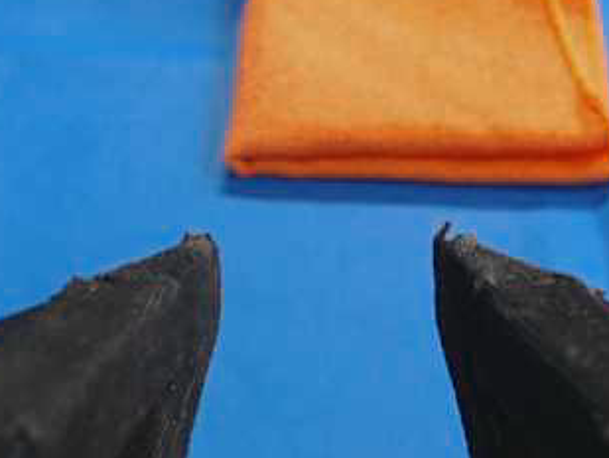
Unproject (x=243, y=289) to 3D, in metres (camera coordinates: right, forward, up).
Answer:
(-0.020, 0.419, -0.020)

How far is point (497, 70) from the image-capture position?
480 millimetres

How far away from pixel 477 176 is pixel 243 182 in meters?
0.085

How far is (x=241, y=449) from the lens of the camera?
376mm

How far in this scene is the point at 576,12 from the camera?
508mm

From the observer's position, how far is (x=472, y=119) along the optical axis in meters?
0.457

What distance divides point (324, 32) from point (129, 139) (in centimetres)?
8.8

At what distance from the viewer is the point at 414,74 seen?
47.8cm

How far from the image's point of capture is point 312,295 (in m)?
0.419

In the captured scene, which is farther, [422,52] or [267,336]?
[422,52]

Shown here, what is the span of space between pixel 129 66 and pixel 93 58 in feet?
0.049

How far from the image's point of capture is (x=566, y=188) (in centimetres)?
46.0

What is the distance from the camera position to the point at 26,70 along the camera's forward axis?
0.493m

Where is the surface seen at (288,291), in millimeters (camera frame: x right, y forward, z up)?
(-5, 420, -21)

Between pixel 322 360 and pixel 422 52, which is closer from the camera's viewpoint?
pixel 322 360

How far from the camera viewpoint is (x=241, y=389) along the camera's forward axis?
0.391 metres

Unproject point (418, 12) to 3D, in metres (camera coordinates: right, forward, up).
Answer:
(0.046, 0.508, 0.087)

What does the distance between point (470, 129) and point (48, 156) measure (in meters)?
0.154

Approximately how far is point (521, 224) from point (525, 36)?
9.1 cm

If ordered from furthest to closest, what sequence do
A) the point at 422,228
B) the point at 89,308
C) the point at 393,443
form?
the point at 422,228
the point at 393,443
the point at 89,308

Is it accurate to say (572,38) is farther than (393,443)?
Yes

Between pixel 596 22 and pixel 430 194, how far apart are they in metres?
0.114

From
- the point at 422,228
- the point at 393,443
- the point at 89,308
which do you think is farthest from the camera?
the point at 422,228
